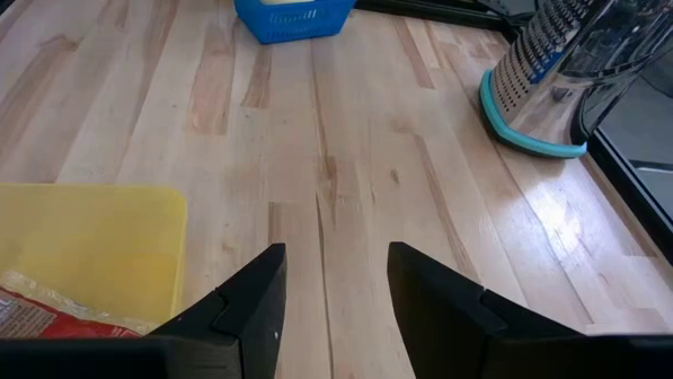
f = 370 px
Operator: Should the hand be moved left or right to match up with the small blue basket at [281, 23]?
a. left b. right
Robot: a.
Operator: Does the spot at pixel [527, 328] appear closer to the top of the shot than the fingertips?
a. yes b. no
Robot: b.
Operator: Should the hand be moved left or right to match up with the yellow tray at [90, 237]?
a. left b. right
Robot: a.
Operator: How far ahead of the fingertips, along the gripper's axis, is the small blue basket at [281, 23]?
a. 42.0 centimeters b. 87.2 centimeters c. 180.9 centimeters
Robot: a.
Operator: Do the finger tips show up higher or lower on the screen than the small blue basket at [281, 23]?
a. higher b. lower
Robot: b.
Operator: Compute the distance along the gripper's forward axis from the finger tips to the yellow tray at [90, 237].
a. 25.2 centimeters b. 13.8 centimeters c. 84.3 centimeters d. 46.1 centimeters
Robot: b.
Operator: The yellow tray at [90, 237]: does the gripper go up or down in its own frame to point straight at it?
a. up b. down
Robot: b.
